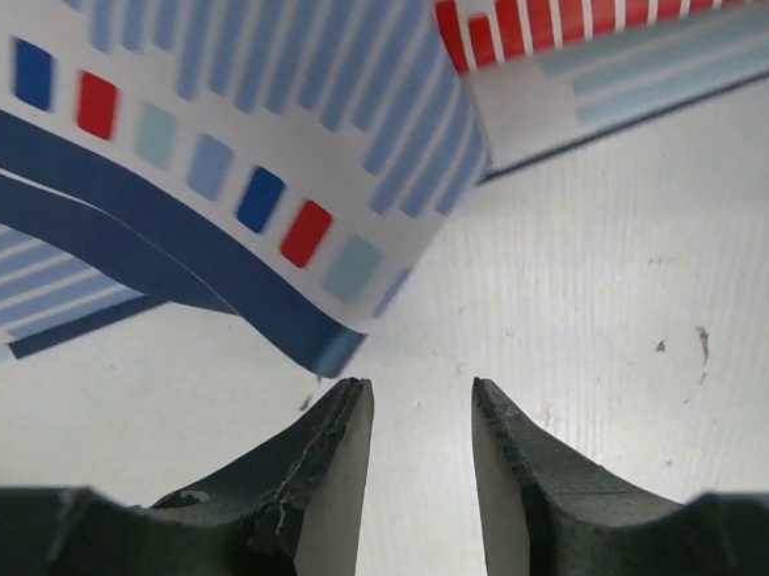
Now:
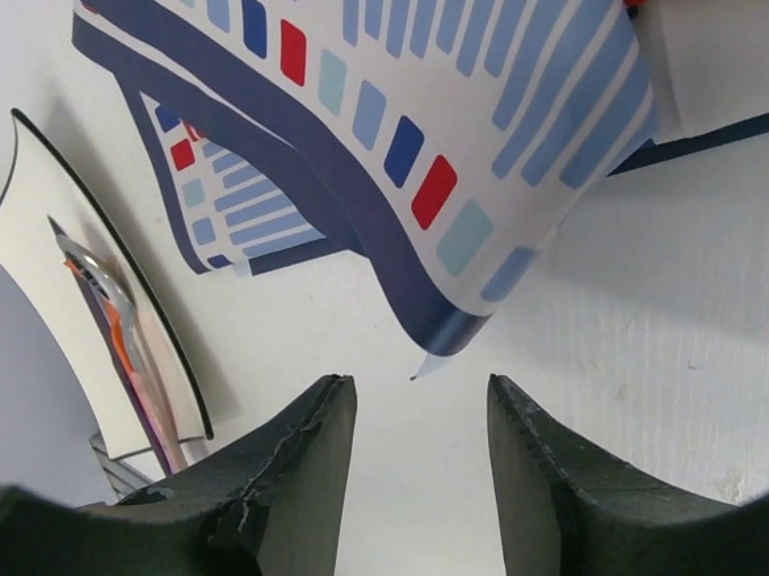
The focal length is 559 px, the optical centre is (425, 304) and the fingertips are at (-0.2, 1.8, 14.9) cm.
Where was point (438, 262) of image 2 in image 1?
[326, 293]
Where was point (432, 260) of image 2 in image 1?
[317, 292]
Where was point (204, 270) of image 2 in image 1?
out of view
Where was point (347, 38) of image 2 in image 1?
[180, 94]
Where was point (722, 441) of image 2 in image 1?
[534, 383]
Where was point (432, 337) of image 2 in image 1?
[318, 362]
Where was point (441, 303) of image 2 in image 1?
[328, 330]
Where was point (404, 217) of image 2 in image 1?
[272, 259]
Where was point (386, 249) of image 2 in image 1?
[253, 292]
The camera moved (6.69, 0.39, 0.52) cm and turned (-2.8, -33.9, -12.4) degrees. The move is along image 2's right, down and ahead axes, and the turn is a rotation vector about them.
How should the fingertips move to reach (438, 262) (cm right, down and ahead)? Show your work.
In image 1: (326, 293)
Lens distortion: small
With the camera's turn undone = (326, 293) rotated by (2.8, 33.9, 12.4) degrees = (678, 279)
Disparity in x = 678 - 438 = 240 px
Pixels from centre = 678 - 425 = 253 px
Depth = (focal length * move right - pixels from centre * move ahead) / disparity = (559 * 6.69 - 253 * 0.52) / 240 = (3739.71 - 131.56) / 240 = 3608.15 / 240 = 15.0 cm
Right of the camera = (x - centre x) * depth / focal length = (438 - 425) * 15.0 / 559 = 0.3 cm
Down from the camera = (y - centre y) * depth / focal length = (262 - 304) * 15.0 / 559 = -1.1 cm
Offset = (right, down, depth) - fingertips = (0.3, -1.1, 15.0) - (-0.2, 1.8, 14.9) = (0.5, -2.9, 0.1) cm
If I closed now, would that point be between the fingertips? no
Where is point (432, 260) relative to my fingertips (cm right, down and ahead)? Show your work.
In image 1: (317, 292)
Lens distortion: small
With the camera's turn undone = (317, 292) rotated by (2.8, 33.9, 12.4) degrees = (668, 276)
Disparity in x = 668 - 432 = 236 px
Pixels from centre = 668 - 425 = 243 px
Depth = (focal length * move right - pixels from centre * move ahead) / disparity = (559 * 6.69 - 243 * 0.52) / 236 = (3739.71 - 126.36) / 236 = 3613.35 / 236 = 15.3 cm
Right of the camera = (x - centre x) * depth / focal length = (432 - 425) * 15.3 / 559 = 0.2 cm
Down from the camera = (y - centre y) * depth / focal length = (260 - 304) * 15.3 / 559 = -1.2 cm
Offset = (right, down, depth) - fingertips = (0.2, -1.2, 15.3) - (-0.2, 1.8, 14.9) = (0.4, -3.0, 0.4) cm
If I closed now, would that point be between the fingertips? no
